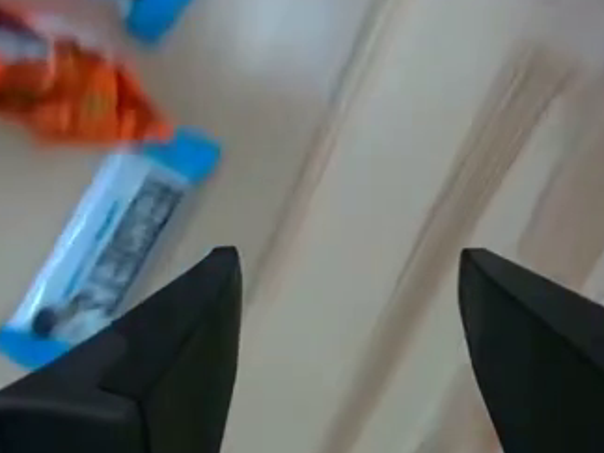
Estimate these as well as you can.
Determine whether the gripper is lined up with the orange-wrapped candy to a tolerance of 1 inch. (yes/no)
no
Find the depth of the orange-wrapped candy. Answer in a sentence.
The orange-wrapped candy appears at a camera distance of 6.4 inches.
